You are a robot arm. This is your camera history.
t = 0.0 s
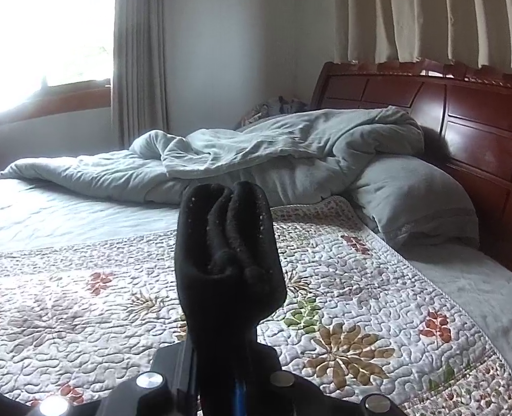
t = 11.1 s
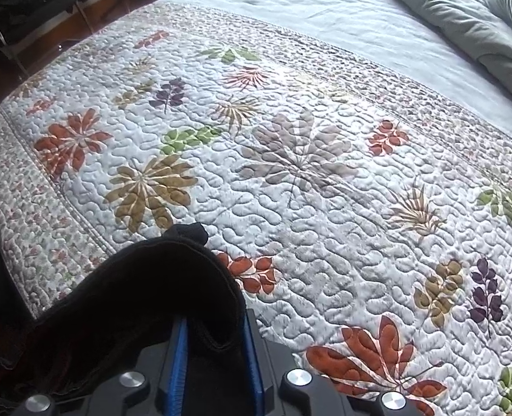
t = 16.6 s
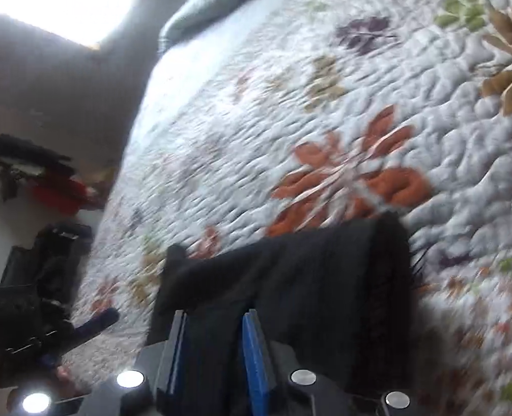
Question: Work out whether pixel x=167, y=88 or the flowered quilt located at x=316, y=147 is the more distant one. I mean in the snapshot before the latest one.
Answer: pixel x=167, y=88

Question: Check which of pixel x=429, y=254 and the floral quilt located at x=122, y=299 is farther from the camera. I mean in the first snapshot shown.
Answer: pixel x=429, y=254

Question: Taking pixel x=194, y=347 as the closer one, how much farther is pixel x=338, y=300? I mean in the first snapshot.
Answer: 42.5 cm

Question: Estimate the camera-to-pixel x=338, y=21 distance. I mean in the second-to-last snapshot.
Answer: 69.3 cm

